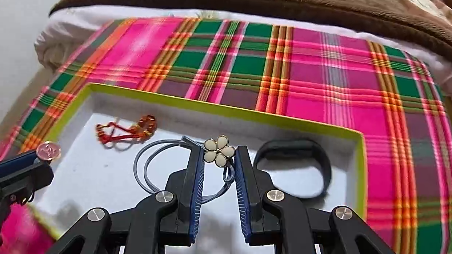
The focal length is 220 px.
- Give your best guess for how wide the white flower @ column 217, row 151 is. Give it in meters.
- 0.016m
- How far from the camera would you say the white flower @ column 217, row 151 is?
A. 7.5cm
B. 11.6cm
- B
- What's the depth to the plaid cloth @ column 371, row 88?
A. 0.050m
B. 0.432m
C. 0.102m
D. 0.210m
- D
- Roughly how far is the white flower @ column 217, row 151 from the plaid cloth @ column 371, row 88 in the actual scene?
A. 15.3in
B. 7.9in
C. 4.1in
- B
